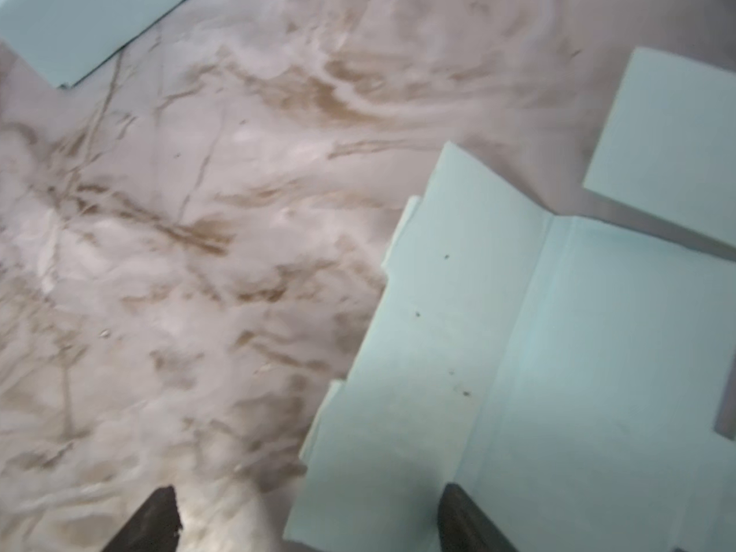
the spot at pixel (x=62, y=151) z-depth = 15.3 cm.
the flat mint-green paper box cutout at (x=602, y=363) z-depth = 10.6 cm.
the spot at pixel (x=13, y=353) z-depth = 13.3 cm.
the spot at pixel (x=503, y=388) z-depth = 10.7 cm.
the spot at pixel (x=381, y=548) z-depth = 10.1 cm.
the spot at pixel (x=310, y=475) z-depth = 10.6 cm.
